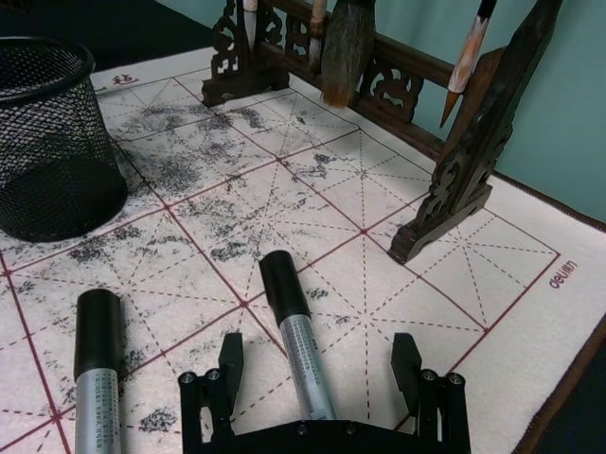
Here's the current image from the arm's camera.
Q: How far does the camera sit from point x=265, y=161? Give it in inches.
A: About 12.4 inches.
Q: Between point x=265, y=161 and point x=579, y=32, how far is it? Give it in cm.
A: 24.5 centimetres
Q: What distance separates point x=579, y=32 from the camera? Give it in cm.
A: 25.8 centimetres, roughly.
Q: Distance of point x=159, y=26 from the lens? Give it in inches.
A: Roughly 20.9 inches.
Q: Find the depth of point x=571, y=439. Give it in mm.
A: I'd estimate 172 millimetres.
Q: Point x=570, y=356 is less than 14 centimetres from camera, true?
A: nope
